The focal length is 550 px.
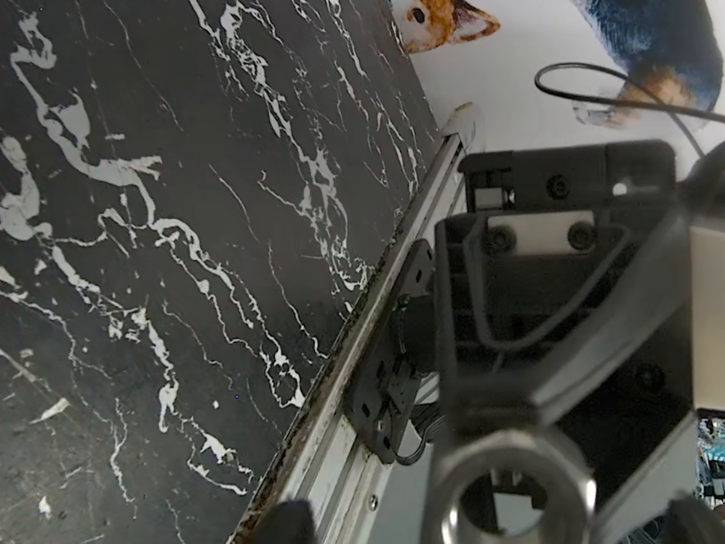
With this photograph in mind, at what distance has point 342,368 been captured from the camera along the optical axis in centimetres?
41.7

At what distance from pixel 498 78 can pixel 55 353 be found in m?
0.51

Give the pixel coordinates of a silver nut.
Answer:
[509, 531]

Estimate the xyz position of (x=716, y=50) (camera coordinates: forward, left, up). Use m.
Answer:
(0.501, -0.373, 0.221)

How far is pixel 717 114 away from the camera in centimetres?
53.5

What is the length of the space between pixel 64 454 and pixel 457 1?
521 mm

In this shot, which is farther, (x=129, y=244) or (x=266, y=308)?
(x=266, y=308)

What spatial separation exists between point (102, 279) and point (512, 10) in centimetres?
47.7

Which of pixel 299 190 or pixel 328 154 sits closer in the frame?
pixel 299 190

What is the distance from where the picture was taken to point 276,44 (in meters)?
0.41

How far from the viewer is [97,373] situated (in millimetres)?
279

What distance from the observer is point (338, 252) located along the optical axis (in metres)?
0.44

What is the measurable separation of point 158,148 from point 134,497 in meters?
0.16

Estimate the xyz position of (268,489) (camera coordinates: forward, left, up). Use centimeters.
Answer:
(34.9, 4.8, -11.4)

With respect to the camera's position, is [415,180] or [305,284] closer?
[305,284]

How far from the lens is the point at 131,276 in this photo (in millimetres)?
298

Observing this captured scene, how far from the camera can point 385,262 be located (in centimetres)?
50.4

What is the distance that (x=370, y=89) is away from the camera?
0.51 meters
